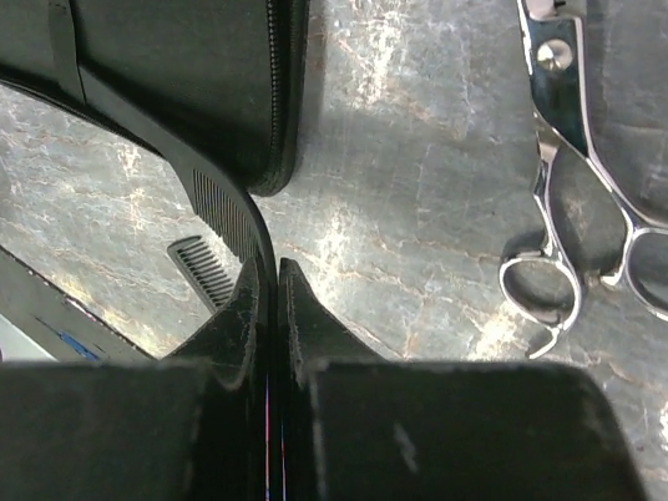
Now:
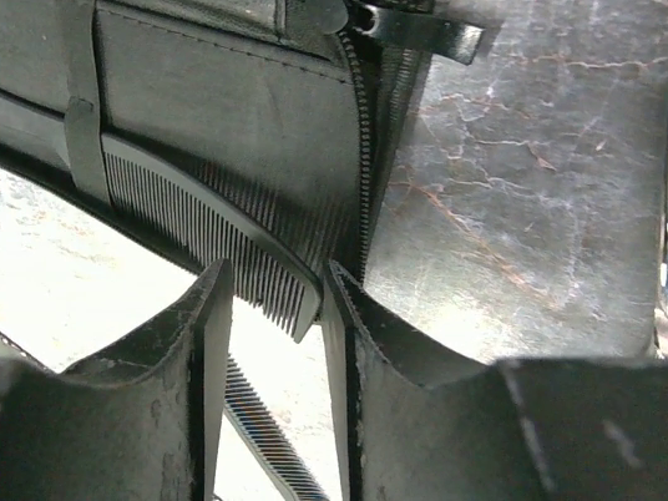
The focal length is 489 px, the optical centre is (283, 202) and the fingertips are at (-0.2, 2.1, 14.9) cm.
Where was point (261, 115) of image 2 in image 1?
out of view
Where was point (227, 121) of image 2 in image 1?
[170, 1]
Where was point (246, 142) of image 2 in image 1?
[187, 19]
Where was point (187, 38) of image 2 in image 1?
out of view
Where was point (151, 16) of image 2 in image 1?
out of view
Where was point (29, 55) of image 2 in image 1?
out of view
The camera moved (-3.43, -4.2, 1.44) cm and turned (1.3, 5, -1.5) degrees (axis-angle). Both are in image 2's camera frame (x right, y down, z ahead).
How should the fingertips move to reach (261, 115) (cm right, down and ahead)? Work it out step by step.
Match in image 1: out of view, so can't triangulate
Depth by eye ≈ 13.7 cm
Right of the camera = (x - centre x) · depth / focal length = (261 - 283) · 13.7 / 489 = -0.6 cm
Down from the camera = (y - centre y) · depth / focal length = (115 - 202) · 13.7 / 489 = -2.4 cm
Offset = (right, down, depth) - fingertips = (-0.6, -2.4, 13.7) - (-0.2, 2.1, 14.9) = (-0.4, -4.5, -1.2) cm
Between the fingers? no
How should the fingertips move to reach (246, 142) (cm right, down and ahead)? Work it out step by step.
Match in image 1: (187, 19)
Lens distortion: small
Corrected for the turn = (187, 19) rotated by (-1.3, -5, 1.5) degrees = (148, 25)
Disparity in y = 25 - 142 = -117 px
Pixels from centre = 25 - 202 = -177 px
Depth = (focal length · move down - pixels from centre · move ahead) / disparity = (489 · (-4.2) - (-177) · 1.44) / (-117) = (-2053.8 - (-254.88)) / (-117) = -1798.92 / (-117) = 15.4 cm
Right of the camera = (x - centre x) · depth / focal length = (246 - 283) · 15.4 / 489 = -1.2 cm
Down from the camera = (y - centre y) · depth / focal length = (142 - 202) · 15.4 / 489 = -1.9 cm
Offset = (right, down, depth) - fingertips = (-1.2, -1.9, 15.4) - (-0.2, 2.1, 14.9) = (-1.0, -4.0, 0.5) cm
Between the fingers? no
